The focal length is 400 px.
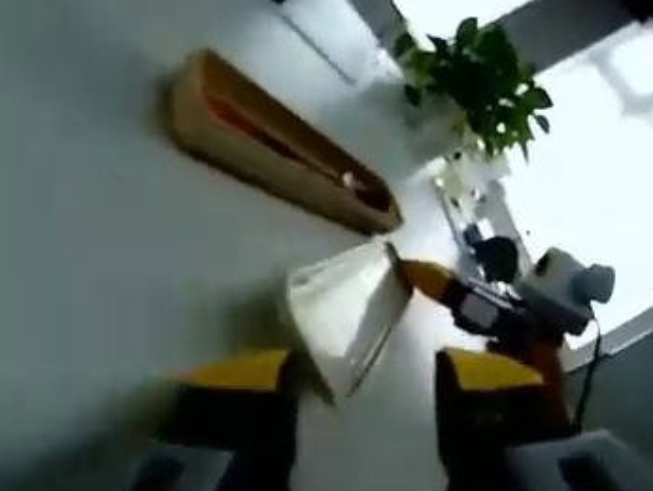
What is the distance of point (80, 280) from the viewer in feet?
0.335

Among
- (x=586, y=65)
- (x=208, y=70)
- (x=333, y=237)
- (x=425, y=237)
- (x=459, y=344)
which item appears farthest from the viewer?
(x=586, y=65)

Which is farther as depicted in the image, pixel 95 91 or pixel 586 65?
pixel 586 65

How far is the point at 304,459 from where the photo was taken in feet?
0.488

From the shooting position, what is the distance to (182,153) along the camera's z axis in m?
0.167

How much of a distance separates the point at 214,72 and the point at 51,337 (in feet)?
0.499

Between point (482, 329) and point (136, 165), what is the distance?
0.286 metres

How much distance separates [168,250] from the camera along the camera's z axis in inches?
5.50

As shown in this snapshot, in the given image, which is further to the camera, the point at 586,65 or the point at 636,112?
the point at 586,65

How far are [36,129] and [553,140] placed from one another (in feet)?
8.867

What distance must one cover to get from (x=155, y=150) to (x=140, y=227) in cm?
3.9

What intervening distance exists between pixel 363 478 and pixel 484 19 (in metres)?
3.293

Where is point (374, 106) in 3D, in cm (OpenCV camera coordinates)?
(7.9, -23.1, 62.6)

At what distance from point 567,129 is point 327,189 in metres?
2.580

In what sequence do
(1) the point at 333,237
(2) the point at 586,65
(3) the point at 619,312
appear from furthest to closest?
1. (2) the point at 586,65
2. (3) the point at 619,312
3. (1) the point at 333,237

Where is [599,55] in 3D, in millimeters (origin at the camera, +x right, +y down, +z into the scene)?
(1910, -1269, 2040)

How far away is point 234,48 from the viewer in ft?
0.842

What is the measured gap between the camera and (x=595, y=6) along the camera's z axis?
2.041m

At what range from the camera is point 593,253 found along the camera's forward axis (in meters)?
2.003

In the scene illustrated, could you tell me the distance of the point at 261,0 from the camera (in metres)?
0.350

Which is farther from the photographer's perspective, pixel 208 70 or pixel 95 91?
pixel 208 70

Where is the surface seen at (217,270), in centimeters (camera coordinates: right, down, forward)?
(-4.5, 1.1, 15.9)

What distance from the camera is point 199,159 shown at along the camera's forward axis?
0.177 metres
